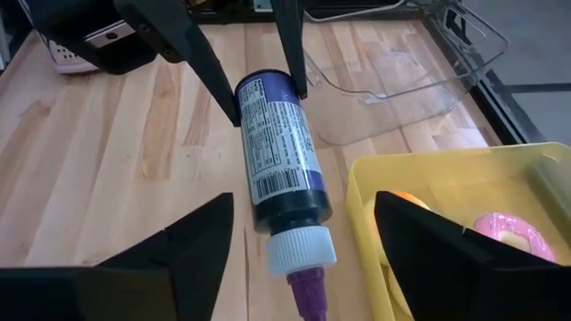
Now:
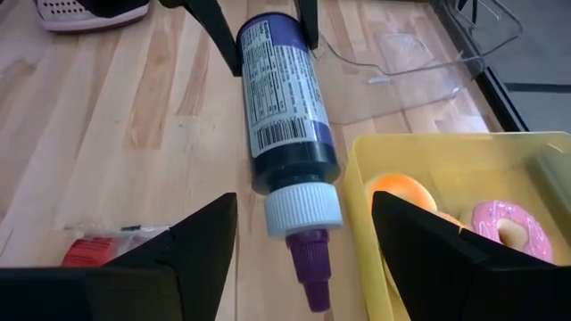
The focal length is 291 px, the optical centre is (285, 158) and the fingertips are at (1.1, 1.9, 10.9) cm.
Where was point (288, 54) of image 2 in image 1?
[280, 109]
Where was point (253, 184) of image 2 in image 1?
[256, 226]
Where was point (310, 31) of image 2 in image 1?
[298, 84]
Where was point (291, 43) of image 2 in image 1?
[283, 98]
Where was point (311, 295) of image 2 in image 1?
out of view
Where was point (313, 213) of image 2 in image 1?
[309, 254]
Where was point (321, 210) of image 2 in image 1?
[316, 251]
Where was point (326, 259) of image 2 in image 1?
[322, 294]
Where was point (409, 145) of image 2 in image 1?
[408, 164]
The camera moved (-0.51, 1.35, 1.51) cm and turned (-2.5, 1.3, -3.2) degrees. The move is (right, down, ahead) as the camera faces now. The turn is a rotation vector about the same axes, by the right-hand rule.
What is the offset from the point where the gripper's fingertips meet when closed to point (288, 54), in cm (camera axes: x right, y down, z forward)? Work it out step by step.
Same point in image 1: (280, 109)
Lens distortion: small
With the camera's turn undone = (280, 109) rotated by (2.5, -1.3, 3.2) degrees = (276, 95)
Shift in y = 95 - 54 = 41 px
Pixels from centre = 95 - 158 = -63 px
Depth = (focal length * move down - pixels from centre * move ahead) / shift = (291 * 1.35 - (-63) * 1.51) / 41 = (392.85 - (-95.13)) / 41 = 487.98 / 41 = 11.9 cm
Right of the camera = (x - centre x) * depth / focal length = (288 - 285) * 11.9 / 291 = 0.1 cm
Down from the camera = (y - centre y) * depth / focal length = (54 - 158) * 11.9 / 291 = -4.3 cm
From the fingertips = (right, down, depth) - fingertips = (0.1, -4.3, 11.9) - (1.1, 1.9, 10.9) = (-1.0, -6.2, 1.0) cm
Is that point where the fingertips would close? no
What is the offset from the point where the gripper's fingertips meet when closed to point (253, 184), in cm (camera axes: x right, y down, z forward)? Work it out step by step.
Same point in image 1: (256, 226)
Lens distortion: small
With the camera's turn undone = (256, 226) rotated by (2.5, -1.3, 3.2) degrees = (246, 211)
Shift in y = 211 - 184 = 27 px
Pixels from centre = 211 - 158 = 53 px
Depth = (focal length * move down - pixels from centre * move ahead) / shift = (291 * 1.35 - 53 * 1.51) / 27 = (392.85 - 80.03) / 27 = 312.82 / 27 = 11.6 cm
Right of the camera = (x - centre x) * depth / focal length = (253 - 285) * 11.6 / 291 = -1.3 cm
Down from the camera = (y - centre y) * depth / focal length = (184 - 158) * 11.6 / 291 = 1.0 cm
From the fingertips = (right, down, depth) - fingertips = (-1.3, 1.0, 11.6) - (1.1, 1.9, 10.9) = (-2.4, -0.9, 0.7) cm
Is that point where the fingertips would close? maybe
